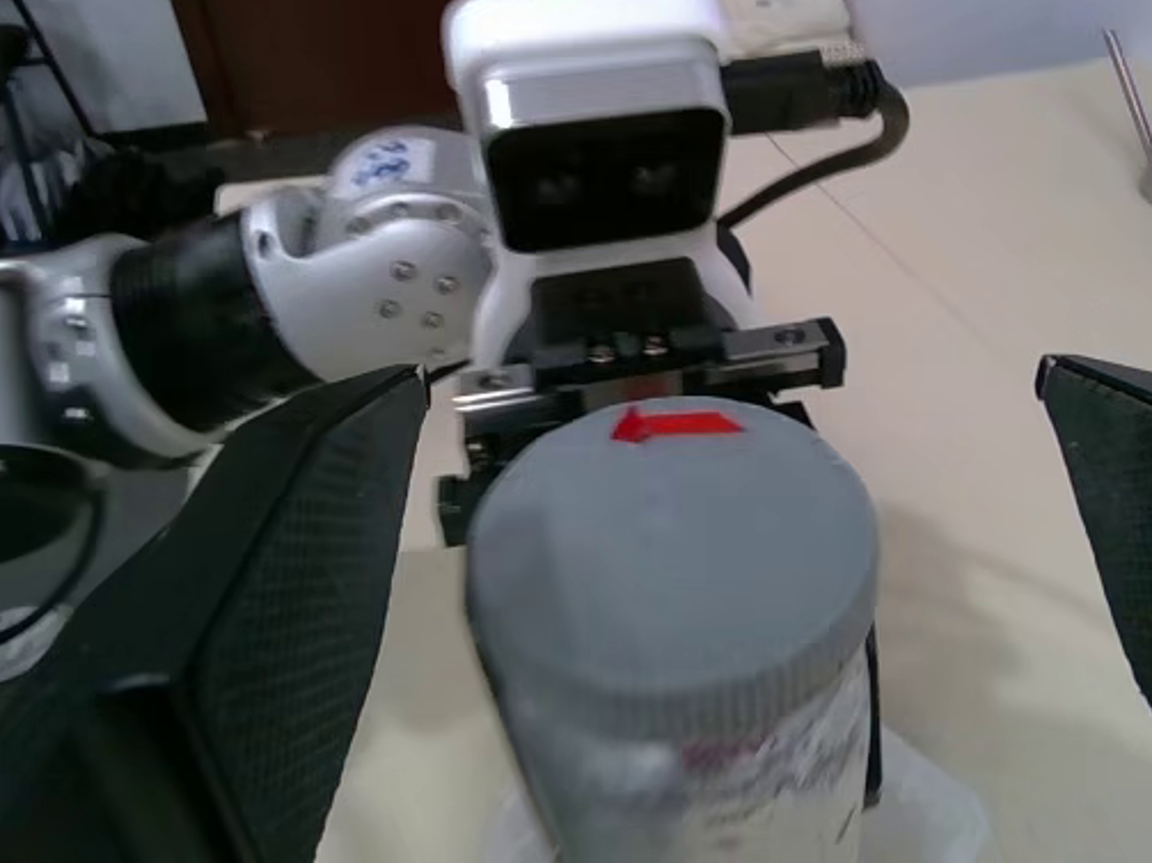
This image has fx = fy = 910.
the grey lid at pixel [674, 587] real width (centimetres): 4.7
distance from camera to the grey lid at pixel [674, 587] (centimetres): 10.1
